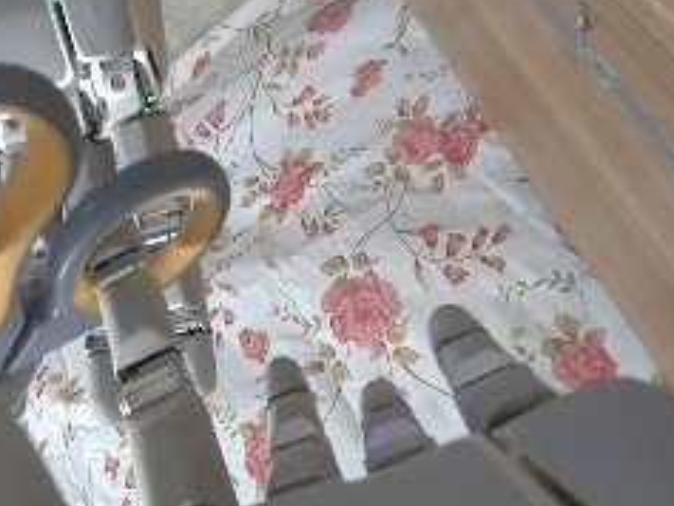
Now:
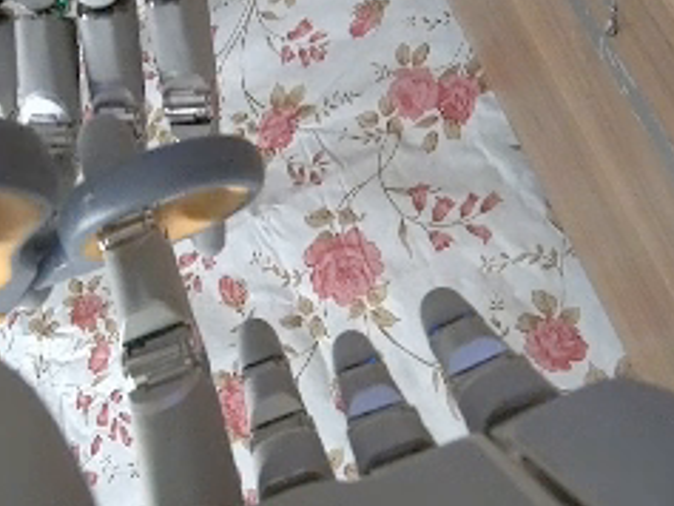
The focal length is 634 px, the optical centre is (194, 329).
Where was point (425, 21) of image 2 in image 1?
[421, 75]
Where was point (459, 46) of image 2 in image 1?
[456, 94]
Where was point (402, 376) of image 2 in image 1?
[426, 410]
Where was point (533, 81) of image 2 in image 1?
[531, 113]
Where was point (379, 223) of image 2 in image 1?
[394, 264]
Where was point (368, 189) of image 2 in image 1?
[380, 233]
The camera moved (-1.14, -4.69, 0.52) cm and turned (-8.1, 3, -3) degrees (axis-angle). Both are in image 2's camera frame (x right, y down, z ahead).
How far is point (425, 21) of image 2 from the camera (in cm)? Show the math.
Match in image 1: (421, 75)
Lens distortion: small, but non-square pixels can throw off triangulation
Depth by eye ≈ 70.6 cm
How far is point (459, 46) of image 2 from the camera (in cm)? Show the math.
Match in image 1: (456, 94)
Lens distortion: small, but non-square pixels can throw off triangulation
Depth by eye ≈ 68.5 cm
